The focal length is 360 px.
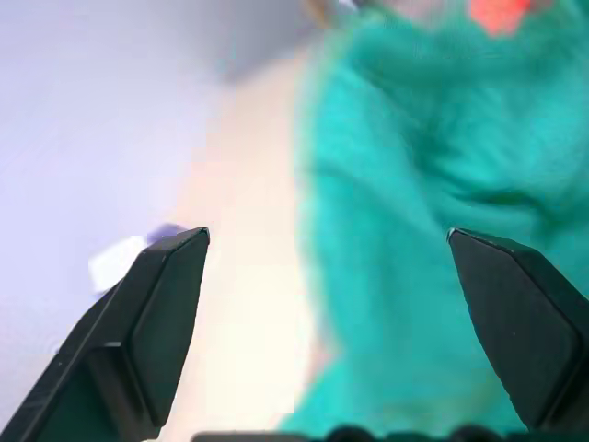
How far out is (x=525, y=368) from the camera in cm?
7.2

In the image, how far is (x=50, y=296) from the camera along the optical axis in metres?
0.48

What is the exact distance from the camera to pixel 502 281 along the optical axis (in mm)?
80

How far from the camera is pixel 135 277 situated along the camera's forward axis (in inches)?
2.78

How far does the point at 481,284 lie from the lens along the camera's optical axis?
0.09 metres

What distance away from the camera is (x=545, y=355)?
66mm

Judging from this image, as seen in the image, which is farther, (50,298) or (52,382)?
(50,298)

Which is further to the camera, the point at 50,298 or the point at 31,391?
the point at 50,298

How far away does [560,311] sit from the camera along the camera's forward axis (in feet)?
0.21

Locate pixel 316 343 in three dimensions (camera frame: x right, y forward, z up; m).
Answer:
(0.020, 0.295, -0.100)

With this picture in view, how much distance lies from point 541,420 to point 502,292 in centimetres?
2.6

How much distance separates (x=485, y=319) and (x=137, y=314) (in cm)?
7.9

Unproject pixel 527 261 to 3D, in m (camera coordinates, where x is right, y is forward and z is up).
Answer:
(0.050, 0.075, -0.009)

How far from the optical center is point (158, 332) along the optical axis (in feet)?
0.23

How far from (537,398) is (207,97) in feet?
2.71

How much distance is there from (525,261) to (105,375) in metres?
0.09

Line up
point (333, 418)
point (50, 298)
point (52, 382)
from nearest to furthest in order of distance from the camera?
point (52, 382) → point (333, 418) → point (50, 298)

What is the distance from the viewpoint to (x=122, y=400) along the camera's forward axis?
2.51 inches

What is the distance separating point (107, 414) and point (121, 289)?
2.2cm

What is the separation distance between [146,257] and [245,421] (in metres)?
0.27

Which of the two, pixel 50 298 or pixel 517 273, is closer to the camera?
pixel 517 273

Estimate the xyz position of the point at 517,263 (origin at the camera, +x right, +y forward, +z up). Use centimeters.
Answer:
(4.8, 7.5, -0.9)

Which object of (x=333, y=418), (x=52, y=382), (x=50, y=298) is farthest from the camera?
(x=50, y=298)
